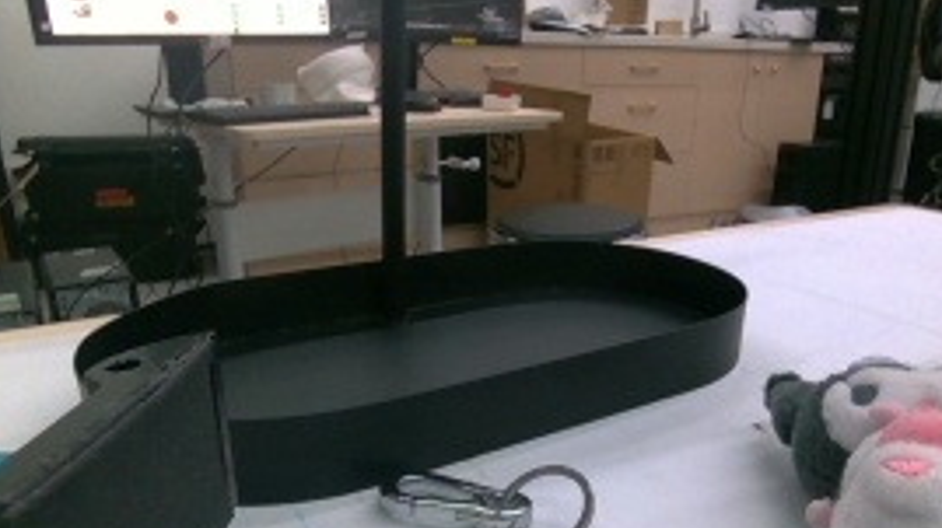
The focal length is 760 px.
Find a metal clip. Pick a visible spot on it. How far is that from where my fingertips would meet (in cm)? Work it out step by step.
Where the fingertips would meet: at (580, 375), depth ≈ 11.4 cm
Metal clip: at (435, 501), depth ≈ 22.8 cm
Forward = object depth - fingertip depth = 22.8 - 11.4 = 11.4 cm
Right of the fingertips ≈ -3.3 cm
Down from the fingertips ≈ 4.6 cm
Total distance = √(forward² + right² + down²) = √(11.4² + (-3.3)² + 4.6²) = 12.7 cm
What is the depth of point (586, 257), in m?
0.447
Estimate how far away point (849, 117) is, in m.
1.491
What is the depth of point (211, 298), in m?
0.348
